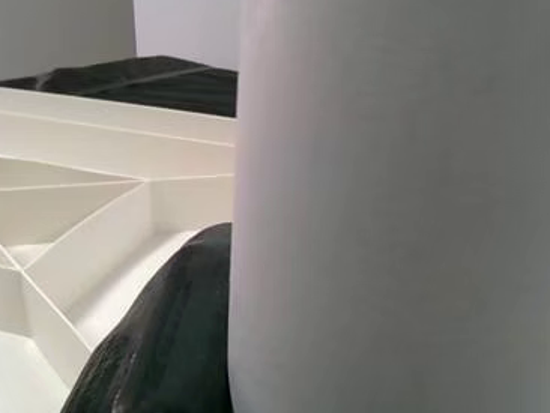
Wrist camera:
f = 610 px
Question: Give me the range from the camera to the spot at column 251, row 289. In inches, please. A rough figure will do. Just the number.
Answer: 2

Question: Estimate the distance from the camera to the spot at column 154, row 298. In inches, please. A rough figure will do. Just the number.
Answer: 3

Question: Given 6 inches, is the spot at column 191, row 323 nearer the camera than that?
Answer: yes

